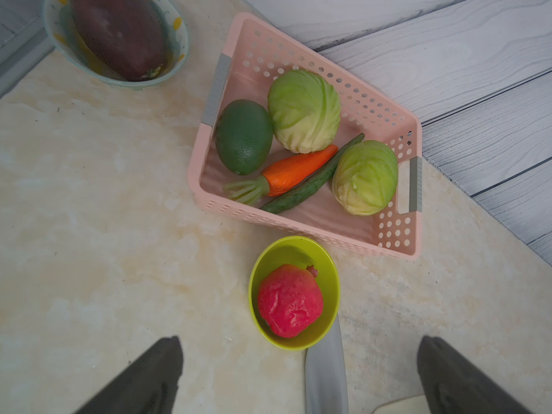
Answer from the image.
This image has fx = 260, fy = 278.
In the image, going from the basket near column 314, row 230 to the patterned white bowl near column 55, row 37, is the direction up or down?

up

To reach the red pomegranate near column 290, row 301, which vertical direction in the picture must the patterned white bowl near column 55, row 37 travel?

down

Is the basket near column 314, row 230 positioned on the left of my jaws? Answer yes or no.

no

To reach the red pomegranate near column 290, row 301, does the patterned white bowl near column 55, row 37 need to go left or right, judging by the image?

right

